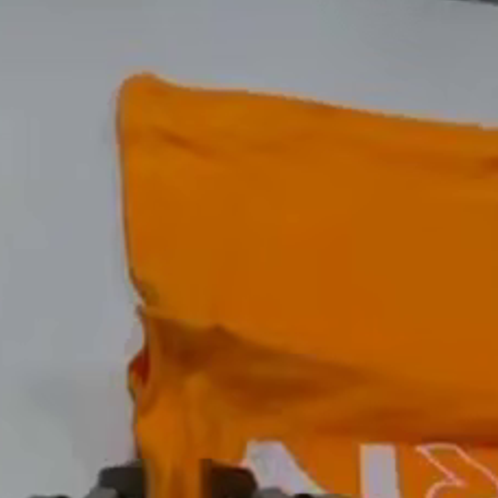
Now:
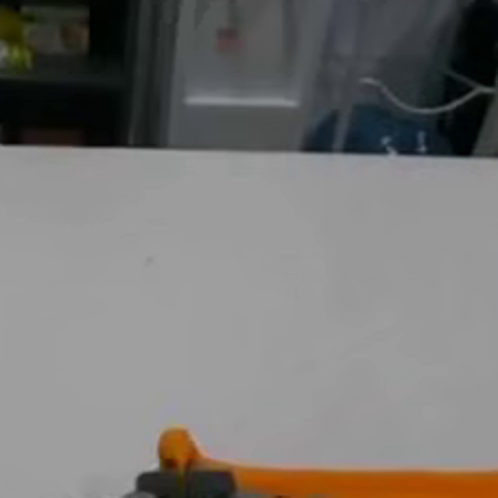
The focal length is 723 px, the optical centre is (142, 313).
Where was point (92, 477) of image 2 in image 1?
[106, 86]
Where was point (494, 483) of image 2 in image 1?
[319, 114]
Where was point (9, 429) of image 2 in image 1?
[64, 66]
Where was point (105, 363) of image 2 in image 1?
[117, 49]
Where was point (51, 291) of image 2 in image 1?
[88, 18]
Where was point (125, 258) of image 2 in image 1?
[134, 10]
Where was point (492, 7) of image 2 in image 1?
out of view
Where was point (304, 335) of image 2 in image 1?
[235, 53]
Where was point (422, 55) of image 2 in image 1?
out of view
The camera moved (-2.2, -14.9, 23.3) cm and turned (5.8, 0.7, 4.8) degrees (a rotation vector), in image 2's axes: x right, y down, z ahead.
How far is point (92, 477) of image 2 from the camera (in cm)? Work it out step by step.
Same point in image 1: (106, 86)
Lens distortion: small
Without the rotation = (106, 86) rotated by (-5.8, -0.7, -4.8) degrees = (83, 168)
Disparity in y = 168 - 477 = -309 px
Pixels from centre = 168 - 313 = -145 px
Depth = (focal length · move down - pixels from centre · move ahead) / disparity = (723 · (-14.9) - (-145) · 23.3) / (-309) = (-10772.7 - (-3378.5)) / (-309) = -7394.2 / (-309) = 23.9 cm
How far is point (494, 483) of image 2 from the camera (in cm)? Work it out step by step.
Same point in image 1: (319, 114)
Lens distortion: small
Without the rotation = (319, 114) rotated by (-5.8, -0.7, -4.8) degrees = (292, 178)
Disparity in y = 178 - 483 = -305 px
Pixels from centre = 178 - 313 = -135 px
Depth = (focal length · move down - pixels from centre · move ahead) / disparity = (723 · (-14.9) - (-135) · 23.3) / (-305) = (-10772.7 - (-3145.5)) / (-305) = -7627.2 / (-305) = 25.0 cm
